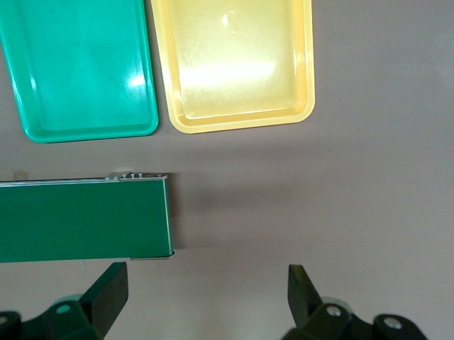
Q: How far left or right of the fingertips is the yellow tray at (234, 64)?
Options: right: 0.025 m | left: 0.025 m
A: right: 0.025 m
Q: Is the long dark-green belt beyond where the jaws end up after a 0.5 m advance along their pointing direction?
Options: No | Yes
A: No
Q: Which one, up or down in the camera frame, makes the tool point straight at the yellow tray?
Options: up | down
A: up
